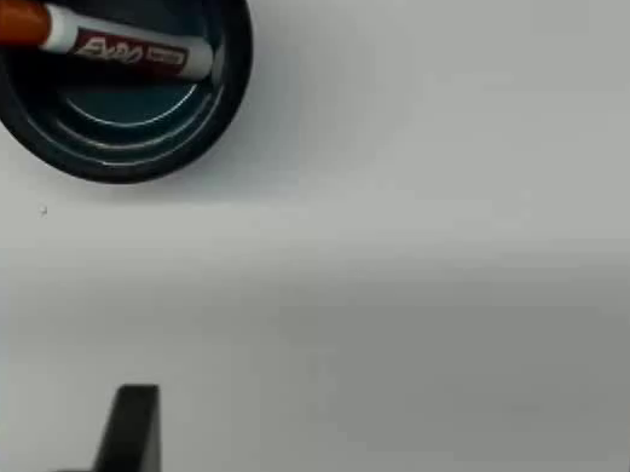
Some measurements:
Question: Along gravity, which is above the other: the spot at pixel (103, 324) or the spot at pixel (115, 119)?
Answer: The spot at pixel (115, 119) is higher.

